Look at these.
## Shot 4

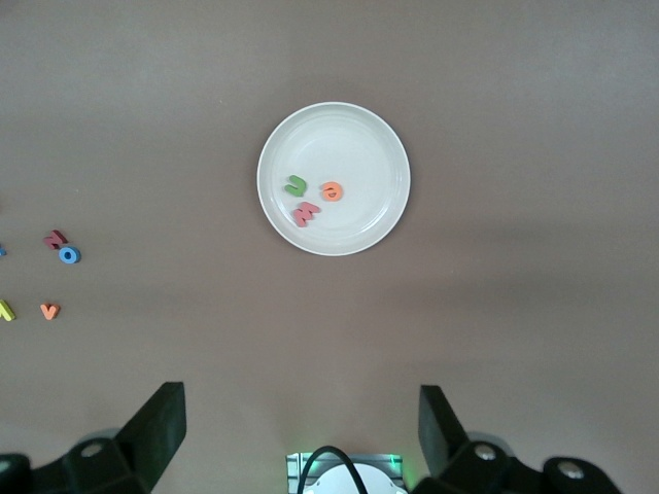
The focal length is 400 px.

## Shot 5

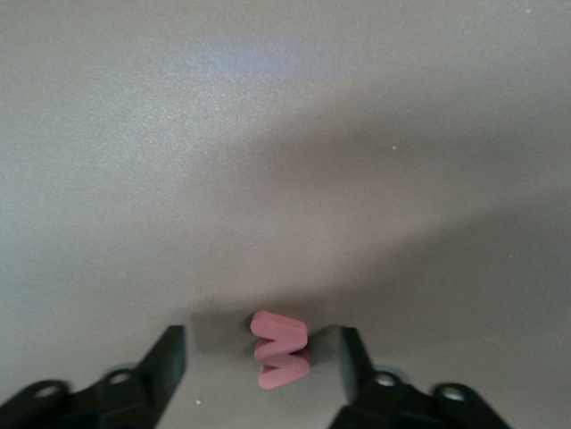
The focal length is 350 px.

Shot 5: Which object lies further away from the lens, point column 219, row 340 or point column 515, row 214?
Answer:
The more distant is point column 219, row 340.
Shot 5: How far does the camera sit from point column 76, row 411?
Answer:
Roughly 10.3cm from the viewpoint.
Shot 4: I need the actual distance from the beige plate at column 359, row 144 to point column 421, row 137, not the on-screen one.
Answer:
8.2cm or so.
